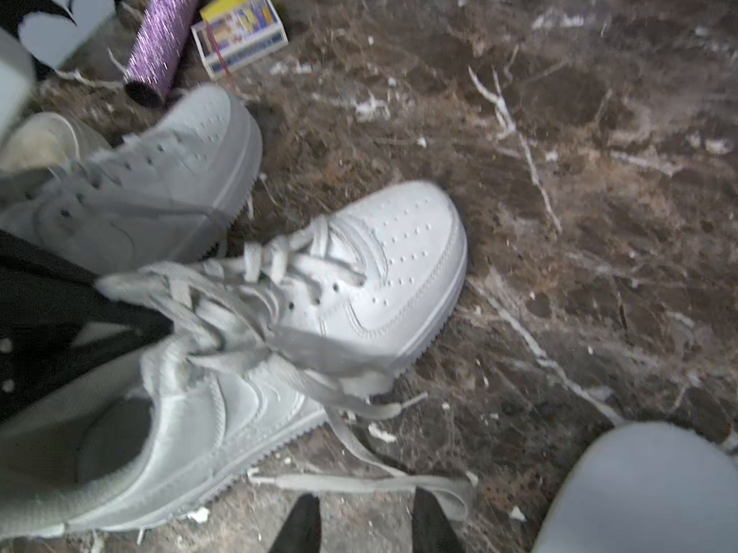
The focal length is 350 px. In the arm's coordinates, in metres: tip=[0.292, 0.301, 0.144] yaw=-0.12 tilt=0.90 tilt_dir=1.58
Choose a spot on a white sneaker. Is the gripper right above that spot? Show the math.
White sneaker: pixel (307, 319)
Spot straight below the gripper: (397, 495)
Error right in the picture ≈ -0.037 m
Error up in the picture ≈ 0.077 m
Picture right, in the arm's axes = (cos(yaw), sin(yaw)) = (cos(-0.12), sin(-0.12)) = (0.993, -0.120)
Picture up, in the arm's axes = (-sin(yaw), cos(yaw)) = (0.120, 0.993)
Move = error right × picture right + error up × picture up = -0.037 × (0.993, -0.120) + 0.077 × (0.120, 0.993) = (-0.028, 0.081) m
Target = tip + move = (0.292, 0.301) + (-0.028, 0.081) = (0.264, 0.382) m
Length of the move = √((-0.028)² + 0.081²) = 0.086 m
Lined up (within 0.02 m)? 0.086 ≥ 0.02, so no
